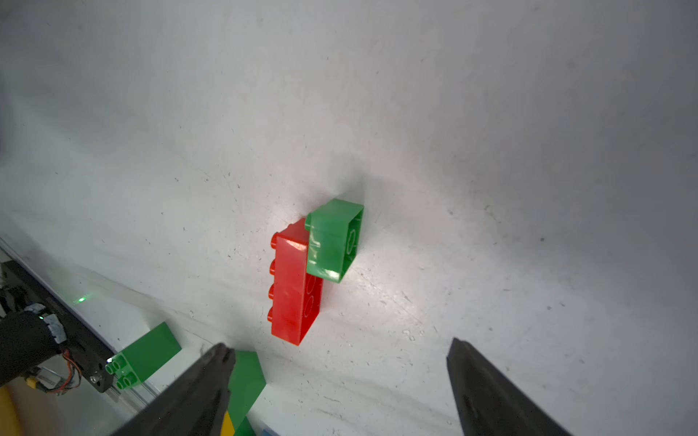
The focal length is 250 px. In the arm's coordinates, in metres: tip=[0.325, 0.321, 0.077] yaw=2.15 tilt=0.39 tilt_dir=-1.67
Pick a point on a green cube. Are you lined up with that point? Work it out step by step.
Green cube: pixel (335, 242)
Going straight down, the gripper lands at: (372, 281)
Error right in the image ≈ -0.014 m
Error up in the image ≈ 0.033 m
Image right, in the arm's axes = (cos(yaw), sin(yaw)) = (cos(2.15), sin(2.15)) = (-0.547, 0.837)
Image up, in the arm's axes = (-sin(yaw), cos(yaw)) = (-0.837, -0.547)
Move = error right * image right + error up * image up = -0.014 * (-0.547, 0.837) + 0.033 * (-0.837, -0.547) = (-0.020, -0.030) m
New position = tip + move = (0.325, 0.321) + (-0.020, -0.030) = (0.305, 0.291) m
Length of the move = sqrt((-0.020)^2 + (-0.030)^2) = 0.036 m
Lined up (within 0.02 m)? 0.036 >= 0.02, so no
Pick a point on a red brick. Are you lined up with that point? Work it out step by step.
Red brick: pixel (292, 286)
Going straight down, the gripper lands at: (372, 281)
Error right in the image ≈ -0.041 m
Error up in the image ≈ 0.005 m (measured in the arm's xy plane; from this camera angle, the point appears below the landing spot)
Image right, in the arm's axes = (cos(yaw), sin(yaw)) = (cos(2.15), sin(2.15)) = (-0.547, 0.837)
Image up, in the arm's axes = (-sin(yaw), cos(yaw)) = (-0.837, -0.547)
Move = error right * image right + error up * image up = -0.041 * (-0.547, 0.837) + 0.005 * (-0.837, -0.547) = (0.018, -0.037) m
New position = tip + move = (0.325, 0.321) + (0.018, -0.037) = (0.343, 0.284) m
Length of the move = sqrt(0.018^2 + (-0.037)^2) = 0.041 m
Lined up (within 0.02 m)? 0.041 >= 0.02, so no
